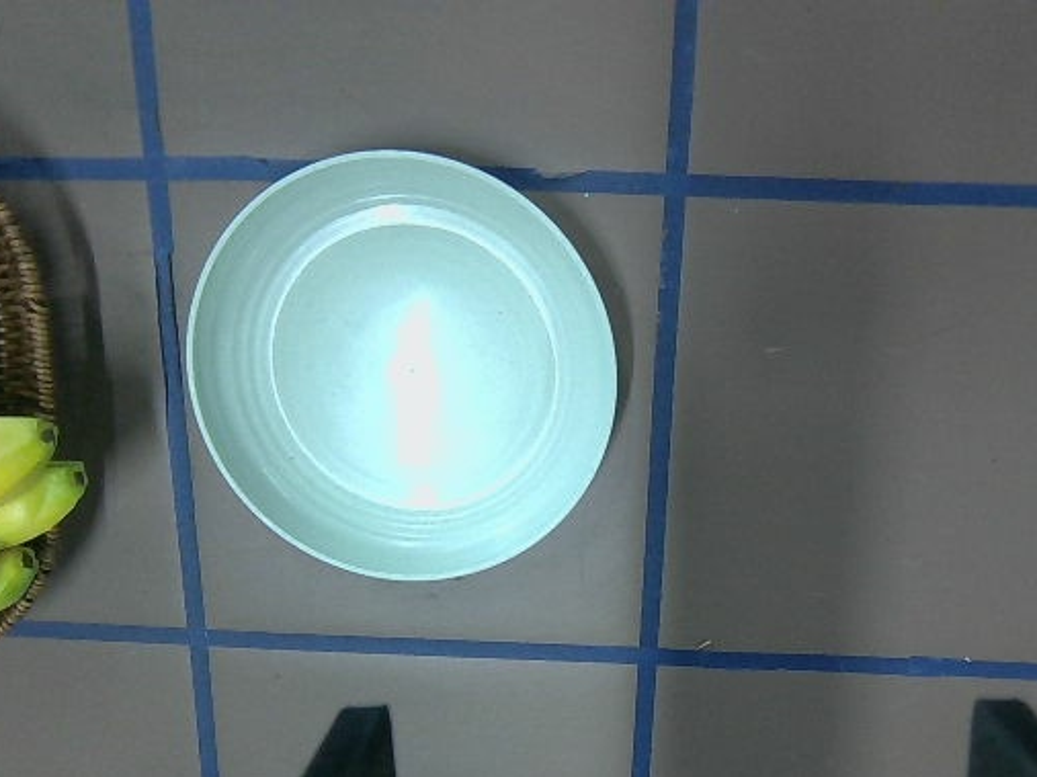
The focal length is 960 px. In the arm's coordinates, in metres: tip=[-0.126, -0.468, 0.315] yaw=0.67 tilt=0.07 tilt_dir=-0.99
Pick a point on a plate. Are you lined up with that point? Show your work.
Plate: pixel (400, 357)
Where the gripper would land: (652, 392)
Offset right in the picture ≈ -0.119 m
Offset up in the picture ≈ 0.020 m
Picture right, in the arm's axes = (cos(yaw), sin(yaw)) = (cos(0.67), sin(0.67)) = (0.784, 0.621)
Picture up, in the arm's axes = (-sin(yaw), cos(yaw)) = (-0.621, 0.784)
Move = offset right × picture right + offset up × picture up = -0.119 × (0.784, 0.621) + 0.020 × (-0.621, 0.784) = (-0.106, -0.058) m
Target = tip + move = (-0.126, -0.468) + (-0.106, -0.058) = (-0.232, -0.526) m
Distance to move = √((-0.106)² + (-0.058)²) = 0.121 m
Lined up (within 0.02 m)? 0.121 ≥ 0.02, so no
